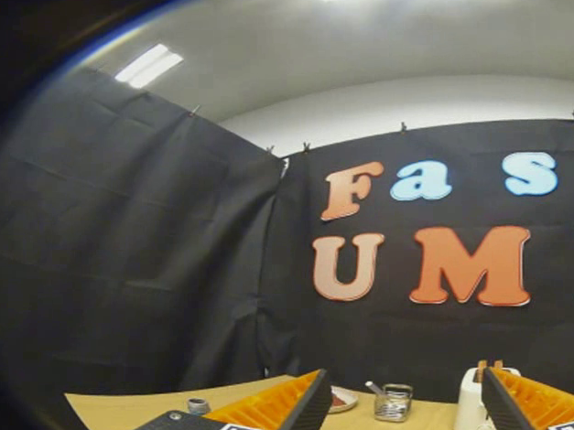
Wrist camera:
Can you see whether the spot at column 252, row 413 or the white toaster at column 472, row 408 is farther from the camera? the white toaster at column 472, row 408
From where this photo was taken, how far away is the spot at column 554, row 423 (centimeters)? 4.2 centimeters
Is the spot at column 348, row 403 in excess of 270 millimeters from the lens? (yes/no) yes
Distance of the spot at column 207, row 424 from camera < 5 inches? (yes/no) yes
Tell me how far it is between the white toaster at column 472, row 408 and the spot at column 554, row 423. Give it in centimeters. 53.4 centimeters
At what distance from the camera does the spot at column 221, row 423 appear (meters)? 0.072 meters
